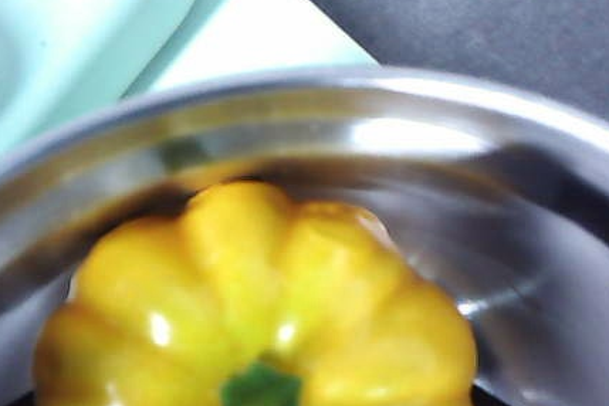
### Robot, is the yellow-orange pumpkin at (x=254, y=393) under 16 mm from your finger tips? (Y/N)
N

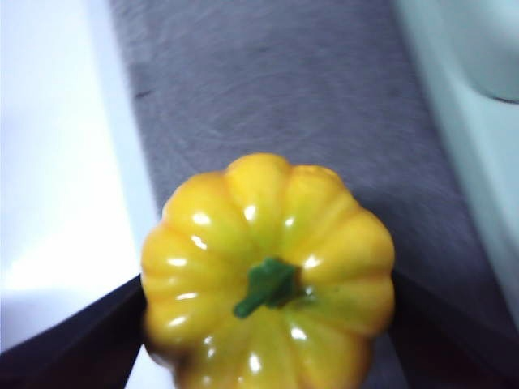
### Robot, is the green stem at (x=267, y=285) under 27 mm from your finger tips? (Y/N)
N

